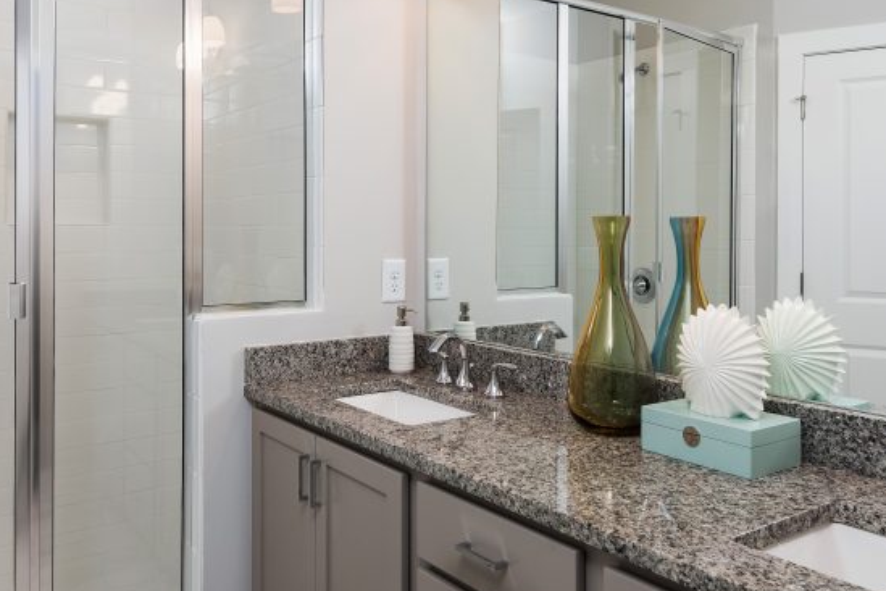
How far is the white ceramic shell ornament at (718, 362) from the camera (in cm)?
132.4
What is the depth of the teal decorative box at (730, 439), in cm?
129.7
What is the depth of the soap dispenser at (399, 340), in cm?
219.9
